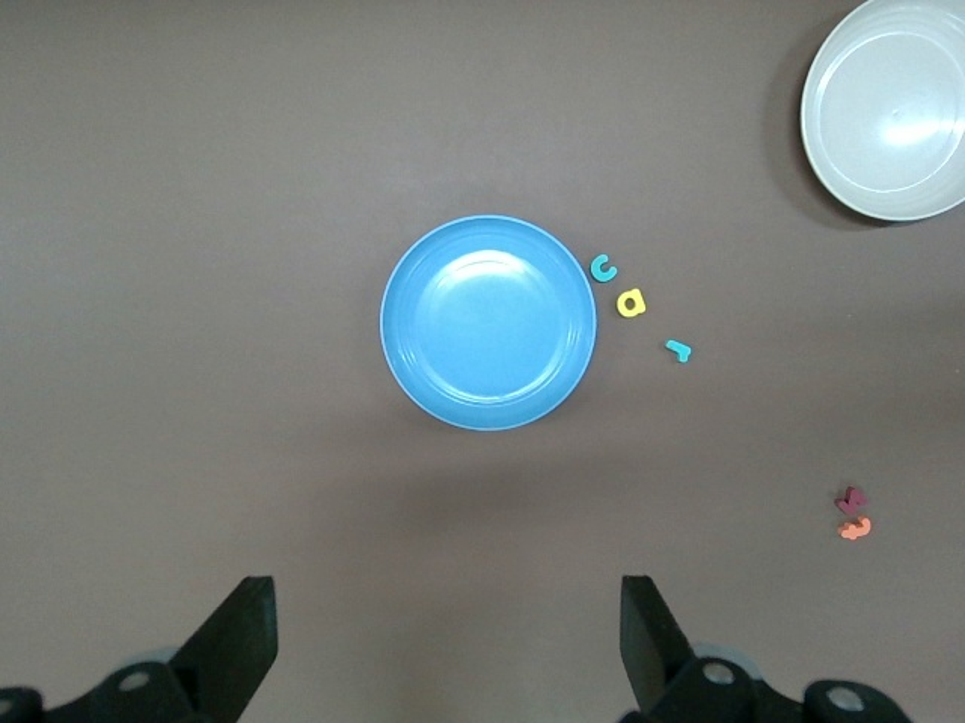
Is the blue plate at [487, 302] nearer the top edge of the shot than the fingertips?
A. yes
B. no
A.
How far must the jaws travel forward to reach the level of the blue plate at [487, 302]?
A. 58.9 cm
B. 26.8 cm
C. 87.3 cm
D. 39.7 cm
D.
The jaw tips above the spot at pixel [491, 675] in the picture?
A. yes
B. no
A.
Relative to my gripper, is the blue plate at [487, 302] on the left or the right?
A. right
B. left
A.
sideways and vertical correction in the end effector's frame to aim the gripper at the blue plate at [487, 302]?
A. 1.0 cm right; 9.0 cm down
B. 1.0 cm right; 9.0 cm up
B.
